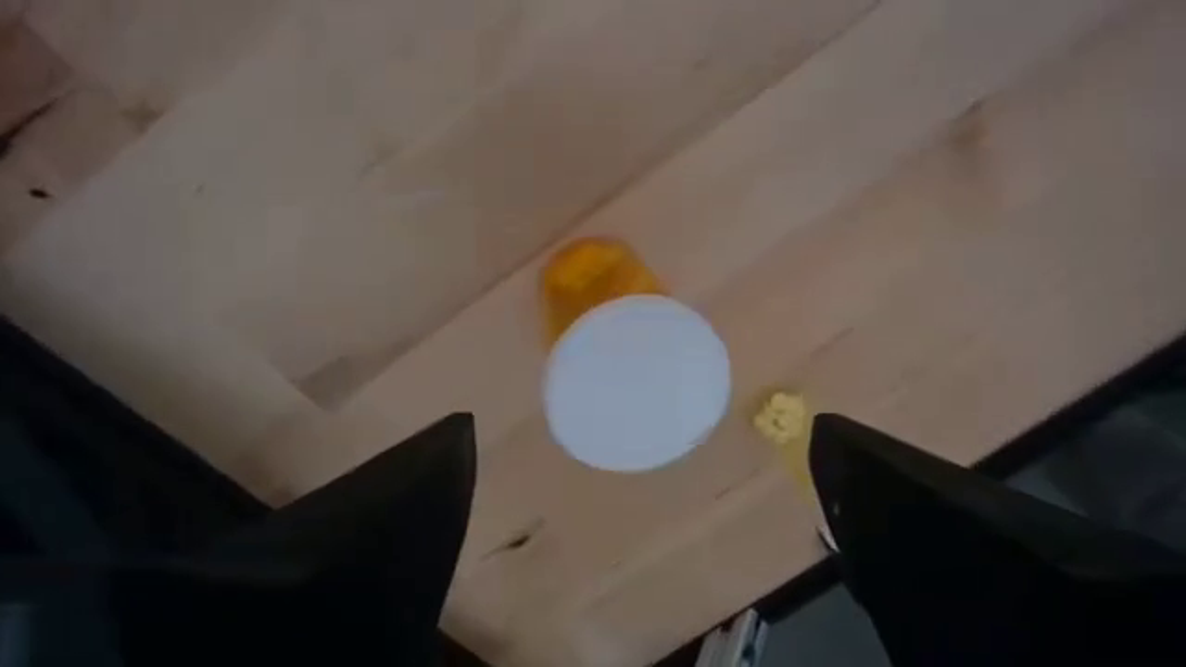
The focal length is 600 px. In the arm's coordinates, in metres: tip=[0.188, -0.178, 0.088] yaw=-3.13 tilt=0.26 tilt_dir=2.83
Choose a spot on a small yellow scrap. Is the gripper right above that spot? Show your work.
Small yellow scrap: pixel (779, 417)
Spot straight below the gripper: (607, 367)
Gap right in the image ~ 0.083 m
Gap up in the image ~ -0.060 m
Image right, in the arm's axes = (cos(yaw), sin(yaw)) = (cos(-3.13), sin(-3.13)) = (-1.000, -0.012)
Image up, in the arm's axes = (-sin(yaw), cos(yaw)) = (0.012, -1.000)
Move = gap right * image right + gap up * image up = 0.083 * (-1.000, -0.012) + (-0.060) * (0.012, -1.000) = (-0.084, 0.059) m
New position = tip + move = (0.188, -0.178) + (-0.084, 0.059) = (0.104, -0.119) m
Distance to move = sqrt((-0.084)**2 + 0.059**2) = 0.103 m
Lined up (within 0.02 m)? 0.103 >= 0.02, so no
